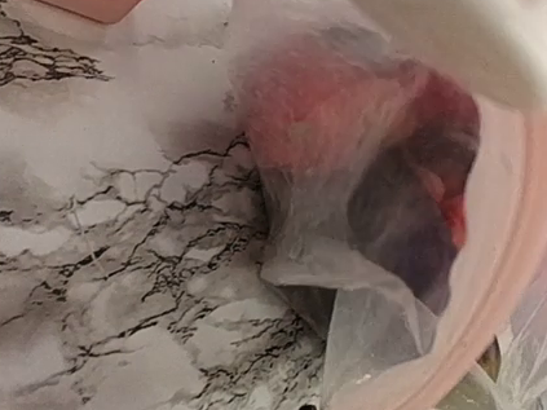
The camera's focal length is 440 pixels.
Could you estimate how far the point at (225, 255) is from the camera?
18.6 centimeters.
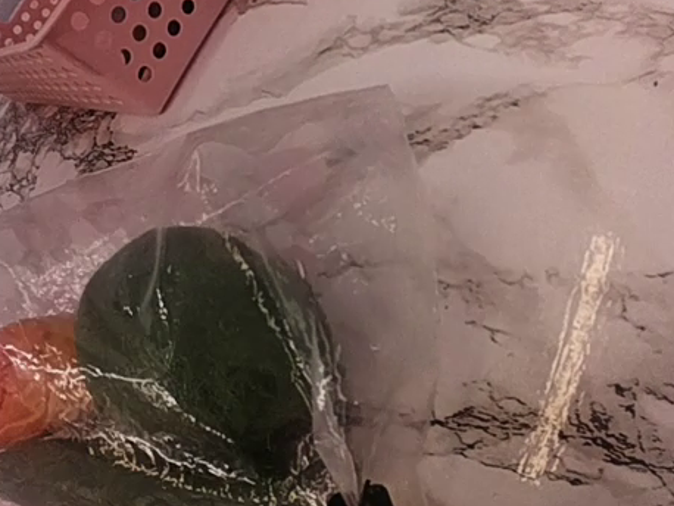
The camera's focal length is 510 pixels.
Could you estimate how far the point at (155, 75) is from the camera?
23.8 centimeters.
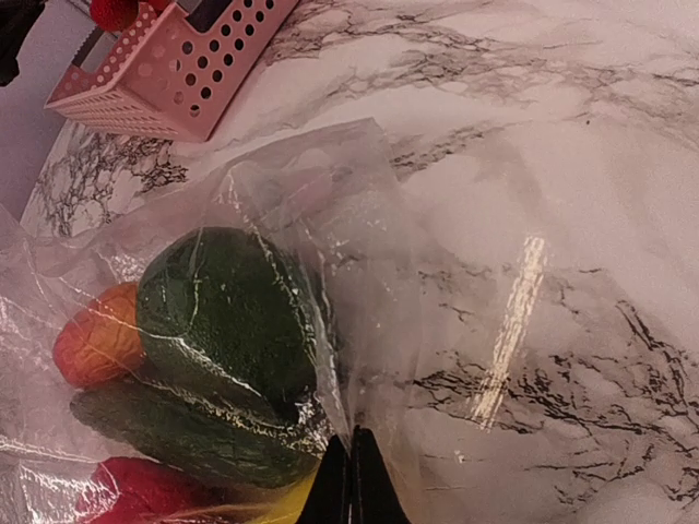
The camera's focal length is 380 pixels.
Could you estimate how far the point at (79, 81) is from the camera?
34.2 centimeters.
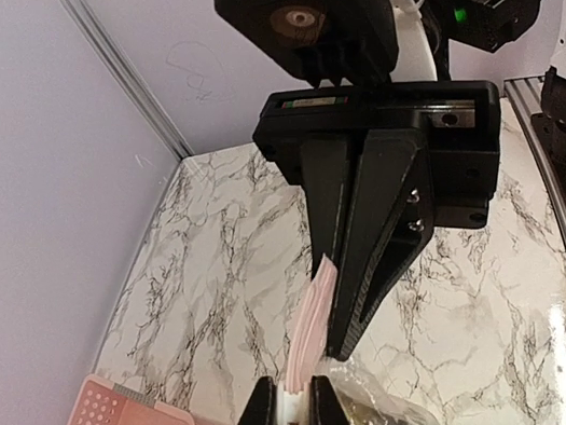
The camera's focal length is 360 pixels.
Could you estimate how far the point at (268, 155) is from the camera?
15.6 centimeters.
